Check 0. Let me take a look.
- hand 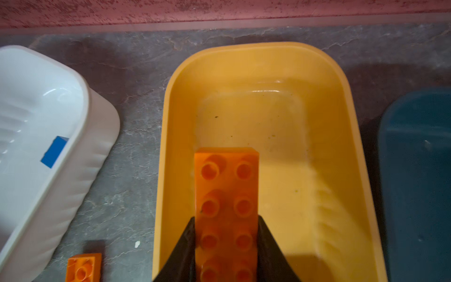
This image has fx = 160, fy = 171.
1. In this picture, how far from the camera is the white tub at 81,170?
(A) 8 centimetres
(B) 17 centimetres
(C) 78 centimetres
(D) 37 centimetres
(B) 17 centimetres
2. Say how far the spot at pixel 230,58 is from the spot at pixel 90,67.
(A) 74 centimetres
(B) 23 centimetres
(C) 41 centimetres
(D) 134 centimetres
(B) 23 centimetres
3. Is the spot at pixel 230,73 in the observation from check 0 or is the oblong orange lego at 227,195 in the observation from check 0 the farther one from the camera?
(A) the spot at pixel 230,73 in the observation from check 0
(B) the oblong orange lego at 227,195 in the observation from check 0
(A) the spot at pixel 230,73 in the observation from check 0
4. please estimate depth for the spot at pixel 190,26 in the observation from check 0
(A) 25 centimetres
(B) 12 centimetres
(A) 25 centimetres
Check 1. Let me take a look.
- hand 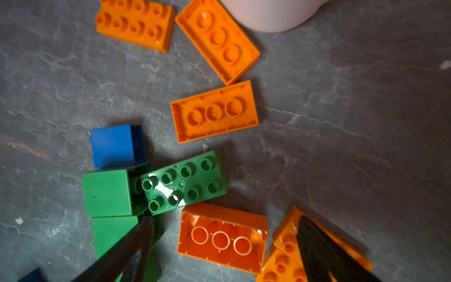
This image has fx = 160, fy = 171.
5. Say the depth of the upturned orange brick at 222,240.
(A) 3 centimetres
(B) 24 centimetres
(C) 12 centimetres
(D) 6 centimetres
(C) 12 centimetres
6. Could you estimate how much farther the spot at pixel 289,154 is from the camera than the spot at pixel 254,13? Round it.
3 centimetres
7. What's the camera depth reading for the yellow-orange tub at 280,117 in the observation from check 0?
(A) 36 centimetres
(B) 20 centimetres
(B) 20 centimetres
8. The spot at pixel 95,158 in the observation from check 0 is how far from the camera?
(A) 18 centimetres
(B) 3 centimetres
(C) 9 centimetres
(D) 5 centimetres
(A) 18 centimetres
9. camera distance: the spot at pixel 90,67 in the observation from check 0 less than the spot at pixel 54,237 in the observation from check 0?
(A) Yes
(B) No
(B) No
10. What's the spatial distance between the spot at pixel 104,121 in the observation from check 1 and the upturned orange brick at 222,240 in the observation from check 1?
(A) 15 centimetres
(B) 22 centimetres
(A) 15 centimetres
